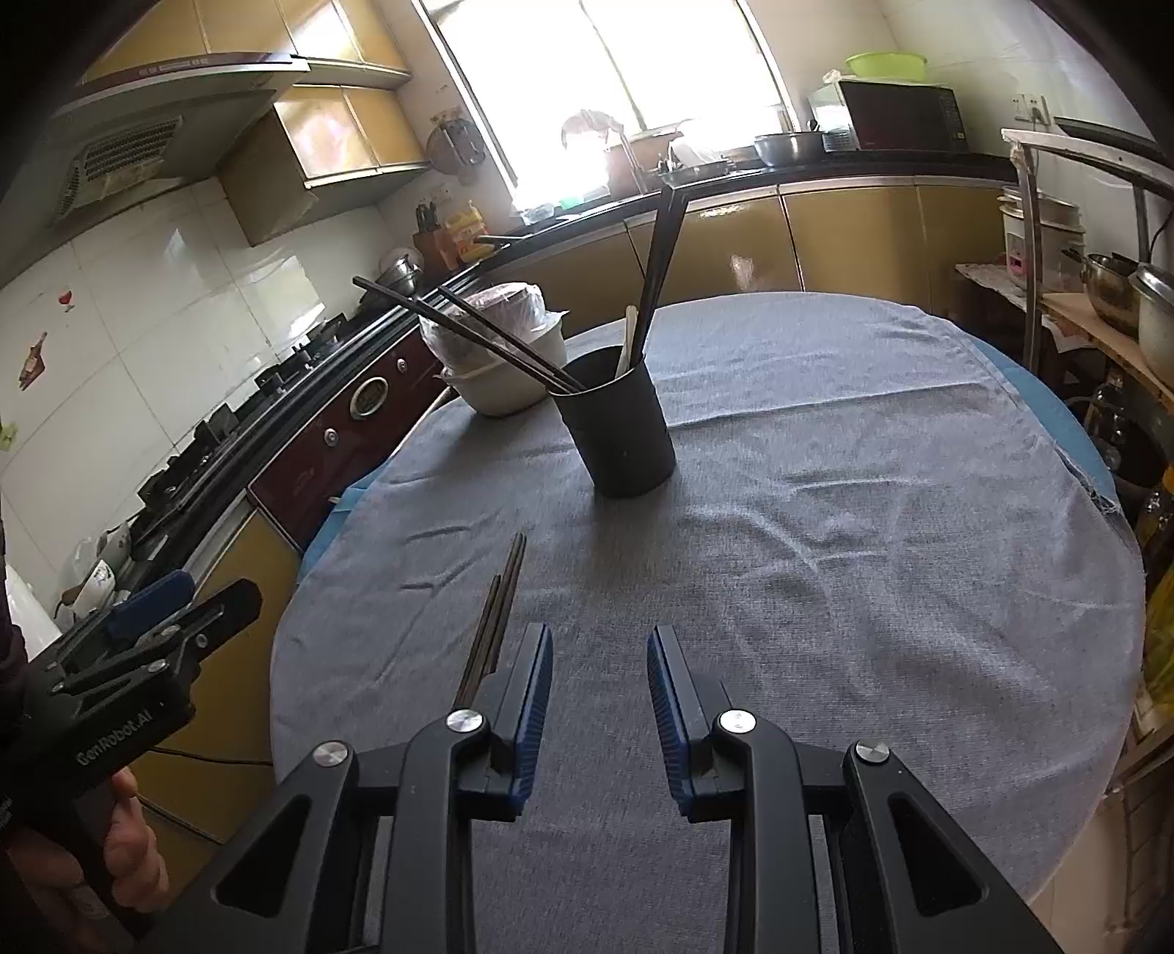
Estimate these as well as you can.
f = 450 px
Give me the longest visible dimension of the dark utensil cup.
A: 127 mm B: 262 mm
A: 127 mm
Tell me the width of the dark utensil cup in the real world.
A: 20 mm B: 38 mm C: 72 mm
C: 72 mm
